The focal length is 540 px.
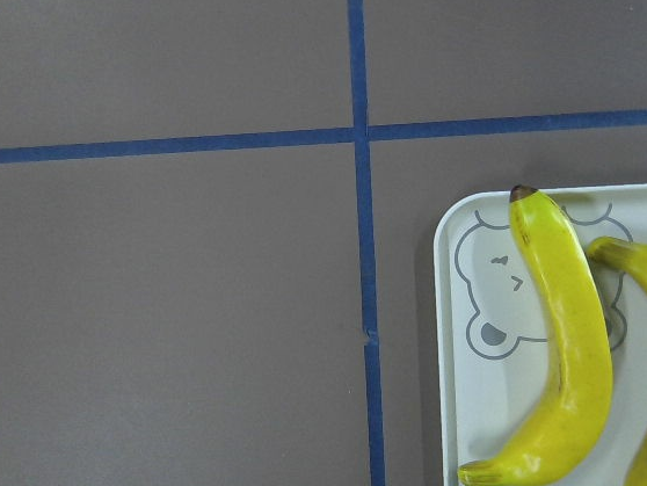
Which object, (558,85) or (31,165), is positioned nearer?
(558,85)

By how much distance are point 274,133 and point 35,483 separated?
11.92 inches

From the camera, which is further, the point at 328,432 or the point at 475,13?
the point at 328,432

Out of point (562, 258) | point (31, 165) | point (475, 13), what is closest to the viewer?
point (562, 258)

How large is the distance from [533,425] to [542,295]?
83 mm

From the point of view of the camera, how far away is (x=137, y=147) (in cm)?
36.3

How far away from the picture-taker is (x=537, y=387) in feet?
1.175

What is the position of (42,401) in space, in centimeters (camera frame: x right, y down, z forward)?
(-20.0, 11.3, 38.2)

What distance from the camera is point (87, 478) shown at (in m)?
0.384

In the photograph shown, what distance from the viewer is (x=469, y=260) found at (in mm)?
354

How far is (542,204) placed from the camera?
1.046 ft

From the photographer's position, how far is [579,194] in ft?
1.134

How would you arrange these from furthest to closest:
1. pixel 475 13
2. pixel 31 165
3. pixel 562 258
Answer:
1. pixel 31 165
2. pixel 475 13
3. pixel 562 258

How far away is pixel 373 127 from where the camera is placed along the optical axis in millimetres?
353

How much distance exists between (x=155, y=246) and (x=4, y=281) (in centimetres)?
11.3

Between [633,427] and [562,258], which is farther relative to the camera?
[633,427]

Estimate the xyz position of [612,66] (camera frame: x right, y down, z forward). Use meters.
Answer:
(0.183, -0.112, 0.341)

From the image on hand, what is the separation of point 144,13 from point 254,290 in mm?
199

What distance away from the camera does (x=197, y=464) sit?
0.378 m

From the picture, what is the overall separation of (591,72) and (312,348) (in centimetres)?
25.4

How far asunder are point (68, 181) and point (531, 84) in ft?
1.031

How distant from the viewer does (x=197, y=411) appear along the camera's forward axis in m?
0.375

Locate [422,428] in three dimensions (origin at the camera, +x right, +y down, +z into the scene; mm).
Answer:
(67, 126, 367)
